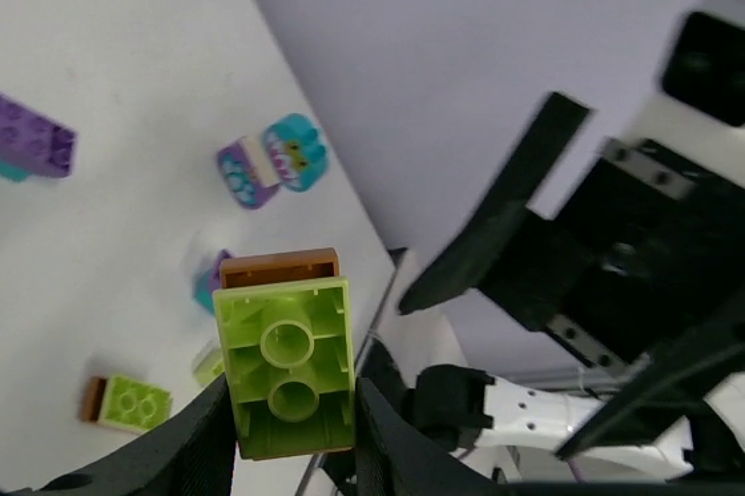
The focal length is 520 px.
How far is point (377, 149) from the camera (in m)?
0.691
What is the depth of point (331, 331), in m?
0.125
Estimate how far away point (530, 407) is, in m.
0.512
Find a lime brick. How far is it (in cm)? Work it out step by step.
Pixel: (286, 371)
Endpoints: (279, 283), (299, 454)
Size in the image = √((299 - 279)² + (454 - 283)²) = 172 px
Actual size ≈ 4.4 cm
Distance from the camera = focal length × actual size / size in the image = 520 × 4.4 / 172 = 13.3 cm
